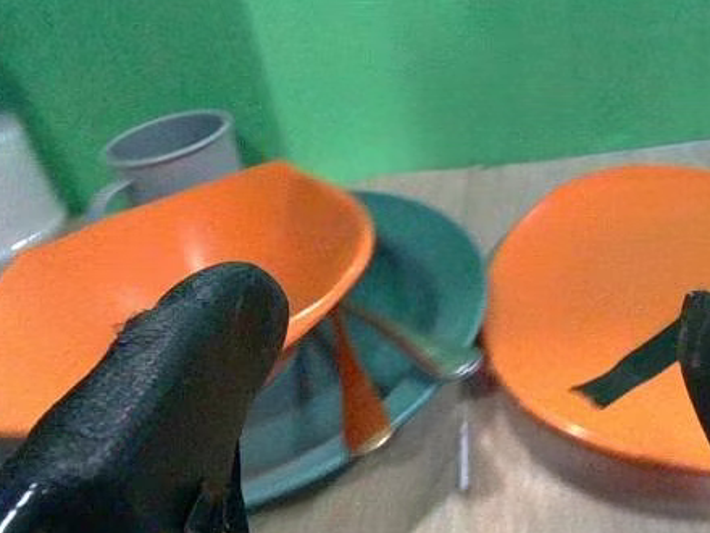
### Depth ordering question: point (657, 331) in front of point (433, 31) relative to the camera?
yes

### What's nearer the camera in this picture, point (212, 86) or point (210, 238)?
point (210, 238)

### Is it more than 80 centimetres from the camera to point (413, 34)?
no

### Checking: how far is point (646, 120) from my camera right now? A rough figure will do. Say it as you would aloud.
forty-five centimetres

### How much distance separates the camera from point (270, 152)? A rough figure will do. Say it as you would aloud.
fifty centimetres

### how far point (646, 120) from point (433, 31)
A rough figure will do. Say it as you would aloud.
seventeen centimetres

